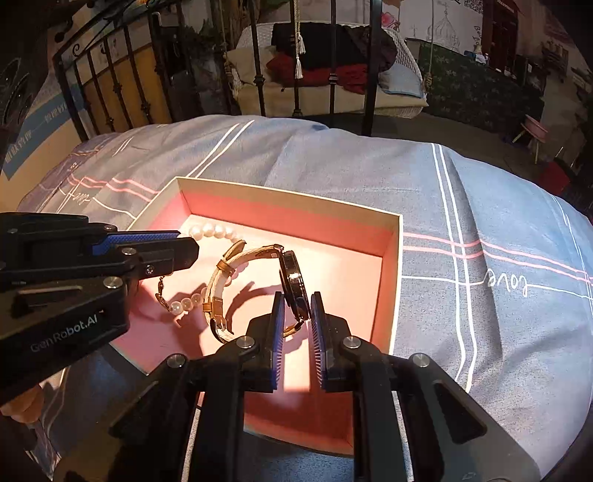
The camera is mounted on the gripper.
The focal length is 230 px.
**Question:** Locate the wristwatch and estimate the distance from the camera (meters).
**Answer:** [292, 278], 0.109 m

